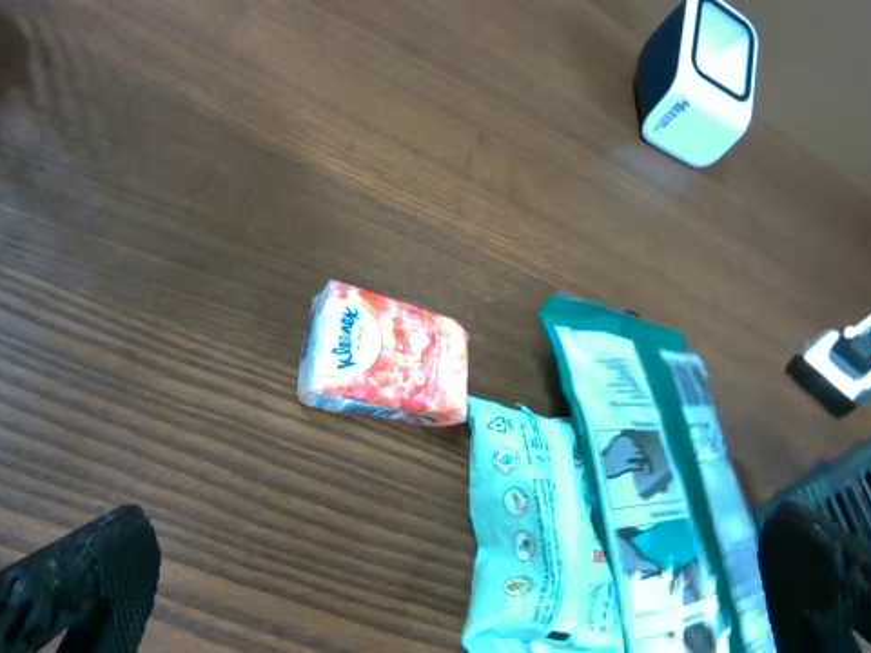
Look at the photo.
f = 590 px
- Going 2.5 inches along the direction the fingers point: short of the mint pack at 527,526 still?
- Yep.
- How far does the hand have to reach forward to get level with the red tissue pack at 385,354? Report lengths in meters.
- 0.153 meters.
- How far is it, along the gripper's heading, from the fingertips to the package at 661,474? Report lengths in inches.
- 6.1 inches.
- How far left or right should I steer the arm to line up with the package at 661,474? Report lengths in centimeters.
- Right by 9.7 centimeters.
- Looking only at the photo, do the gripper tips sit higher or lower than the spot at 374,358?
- Lower.
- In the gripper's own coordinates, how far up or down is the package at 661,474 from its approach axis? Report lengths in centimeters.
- Down by 11.7 centimeters.
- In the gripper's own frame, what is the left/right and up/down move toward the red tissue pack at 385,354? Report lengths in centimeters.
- Left by 3.3 centimeters, down by 5.1 centimeters.
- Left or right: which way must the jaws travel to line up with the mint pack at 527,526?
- Right.
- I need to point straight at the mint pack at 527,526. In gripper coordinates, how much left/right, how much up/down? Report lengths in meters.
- Right by 0.028 meters, down by 0.115 meters.
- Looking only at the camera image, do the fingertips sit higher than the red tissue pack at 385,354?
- Nope.
